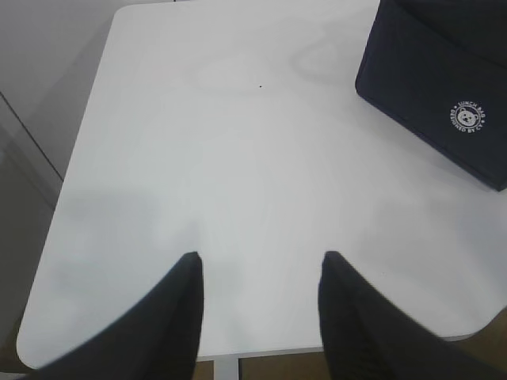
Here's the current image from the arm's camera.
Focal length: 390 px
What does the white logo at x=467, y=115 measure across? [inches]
1.2 inches
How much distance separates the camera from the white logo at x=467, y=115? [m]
0.355 meters
